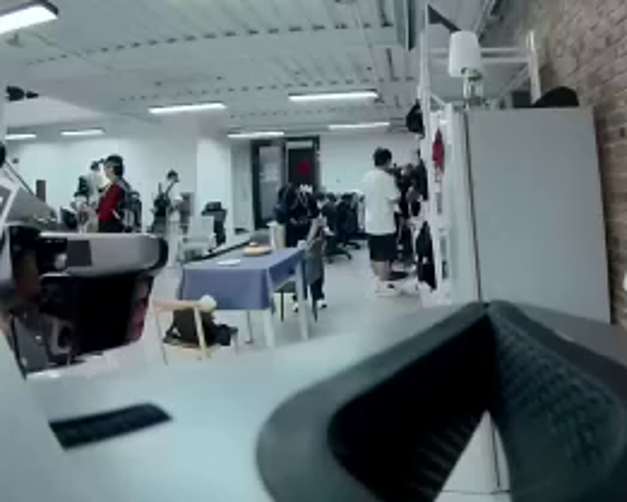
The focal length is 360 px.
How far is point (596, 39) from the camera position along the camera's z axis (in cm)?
87.0

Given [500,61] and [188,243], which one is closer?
[500,61]

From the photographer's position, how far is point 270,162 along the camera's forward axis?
5547mm

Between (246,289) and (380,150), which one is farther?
(380,150)

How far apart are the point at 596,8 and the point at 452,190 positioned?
0.897m

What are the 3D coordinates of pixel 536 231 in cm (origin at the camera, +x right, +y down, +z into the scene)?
(71.6, -2.7, 106.3)

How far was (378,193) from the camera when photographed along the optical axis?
155.49 inches

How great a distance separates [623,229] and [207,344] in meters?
2.213

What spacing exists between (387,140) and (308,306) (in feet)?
7.806

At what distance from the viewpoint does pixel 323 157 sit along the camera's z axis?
5.012m

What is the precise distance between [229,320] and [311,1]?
10.053ft

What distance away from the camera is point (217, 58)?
3918 millimetres

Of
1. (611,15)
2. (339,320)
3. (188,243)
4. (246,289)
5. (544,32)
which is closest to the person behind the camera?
(611,15)

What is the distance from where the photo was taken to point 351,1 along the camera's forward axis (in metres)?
2.015

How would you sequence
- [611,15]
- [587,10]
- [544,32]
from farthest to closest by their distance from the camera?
[544,32] > [587,10] > [611,15]

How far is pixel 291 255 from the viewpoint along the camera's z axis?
3.078 m

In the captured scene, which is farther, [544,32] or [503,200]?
[544,32]

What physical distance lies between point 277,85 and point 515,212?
14.087ft

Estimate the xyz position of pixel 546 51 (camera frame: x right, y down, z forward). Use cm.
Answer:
(109.6, -96.0, 133.9)

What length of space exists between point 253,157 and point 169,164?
120.7cm

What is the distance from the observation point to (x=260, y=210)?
5.739 meters

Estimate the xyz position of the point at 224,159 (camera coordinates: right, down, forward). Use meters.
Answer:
(-1.334, -1.257, 5.576)

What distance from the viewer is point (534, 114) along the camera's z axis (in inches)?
38.87
